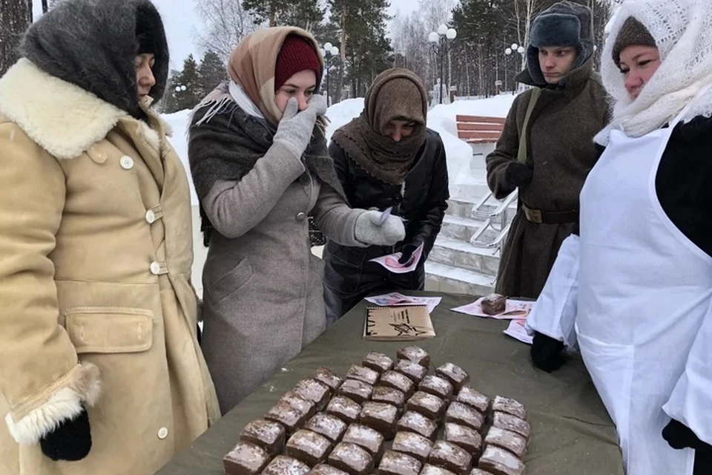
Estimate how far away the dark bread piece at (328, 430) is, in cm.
130.1
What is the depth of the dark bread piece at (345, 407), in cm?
137.3
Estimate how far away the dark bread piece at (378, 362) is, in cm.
162.7
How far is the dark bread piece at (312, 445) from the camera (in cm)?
119.8
